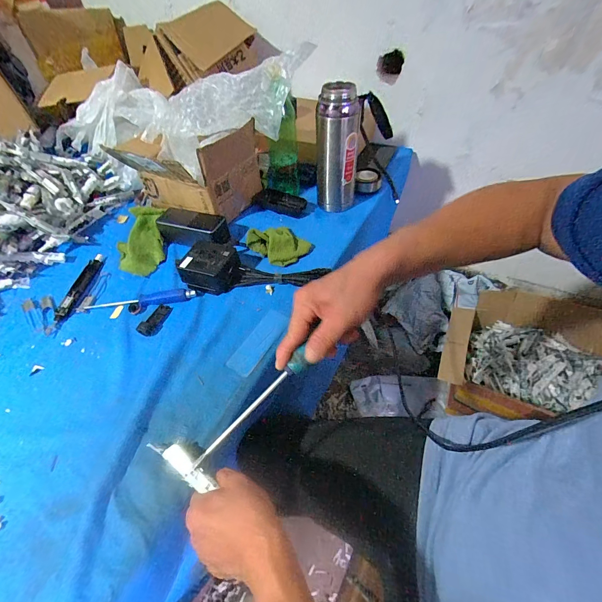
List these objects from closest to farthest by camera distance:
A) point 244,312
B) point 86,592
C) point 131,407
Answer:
point 86,592
point 131,407
point 244,312

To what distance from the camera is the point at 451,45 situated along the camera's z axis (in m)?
0.675

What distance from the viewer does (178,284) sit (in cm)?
53.0

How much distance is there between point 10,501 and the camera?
344mm

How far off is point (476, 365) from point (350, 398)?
0.388 metres

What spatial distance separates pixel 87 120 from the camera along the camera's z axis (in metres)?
0.733

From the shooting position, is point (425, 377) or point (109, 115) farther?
point (425, 377)

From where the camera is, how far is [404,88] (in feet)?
2.572

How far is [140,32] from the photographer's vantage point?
98.1 cm

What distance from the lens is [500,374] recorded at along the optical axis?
0.902m

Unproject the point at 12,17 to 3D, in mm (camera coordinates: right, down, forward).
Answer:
(-759, -746, 837)

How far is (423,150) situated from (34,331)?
922 mm

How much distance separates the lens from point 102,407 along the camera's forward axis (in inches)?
16.07

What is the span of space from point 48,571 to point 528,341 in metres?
1.120

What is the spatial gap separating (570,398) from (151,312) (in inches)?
40.92

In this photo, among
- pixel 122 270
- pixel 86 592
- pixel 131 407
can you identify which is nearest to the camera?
pixel 86 592

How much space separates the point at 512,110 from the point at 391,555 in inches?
35.36

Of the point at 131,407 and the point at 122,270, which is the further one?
the point at 122,270

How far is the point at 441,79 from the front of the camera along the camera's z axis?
72.1cm

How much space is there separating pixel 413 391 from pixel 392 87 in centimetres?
88.1

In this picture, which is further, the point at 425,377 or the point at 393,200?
the point at 425,377

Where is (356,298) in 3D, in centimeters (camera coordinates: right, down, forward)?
(5.4, -0.2, 31.3)

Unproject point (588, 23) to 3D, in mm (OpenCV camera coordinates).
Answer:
(534, -516, 590)
